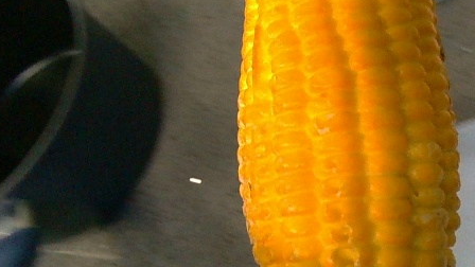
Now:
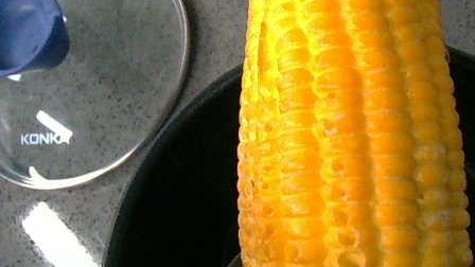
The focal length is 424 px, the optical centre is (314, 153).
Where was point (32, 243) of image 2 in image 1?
out of view
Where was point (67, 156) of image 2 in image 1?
out of view
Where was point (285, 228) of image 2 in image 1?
moved
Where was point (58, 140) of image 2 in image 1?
out of view
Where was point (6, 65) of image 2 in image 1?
out of view
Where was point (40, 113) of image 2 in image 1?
out of view
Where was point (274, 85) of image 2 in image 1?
moved
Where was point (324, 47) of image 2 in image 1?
moved
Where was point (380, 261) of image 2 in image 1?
moved
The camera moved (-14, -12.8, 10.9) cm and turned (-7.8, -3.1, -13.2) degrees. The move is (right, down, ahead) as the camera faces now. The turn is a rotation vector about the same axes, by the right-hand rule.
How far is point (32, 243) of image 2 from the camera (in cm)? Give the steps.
Same point in image 1: out of view, so can't triangulate
Depth ~ 24.6 cm
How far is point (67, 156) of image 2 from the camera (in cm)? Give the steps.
Same point in image 1: out of view, so can't triangulate
Depth ~ 25.7 cm
